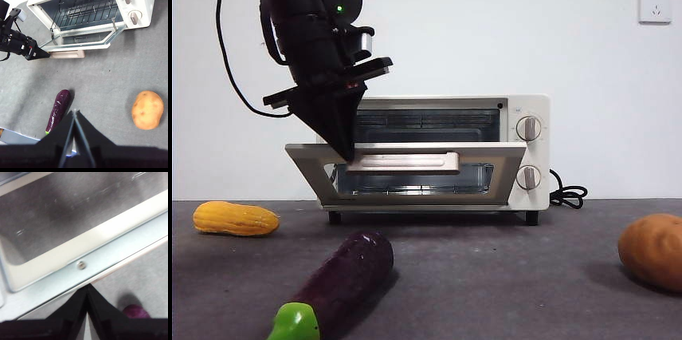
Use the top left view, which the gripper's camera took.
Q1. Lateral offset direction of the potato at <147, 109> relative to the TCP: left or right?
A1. right

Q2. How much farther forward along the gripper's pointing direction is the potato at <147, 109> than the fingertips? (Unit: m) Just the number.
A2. 0.187

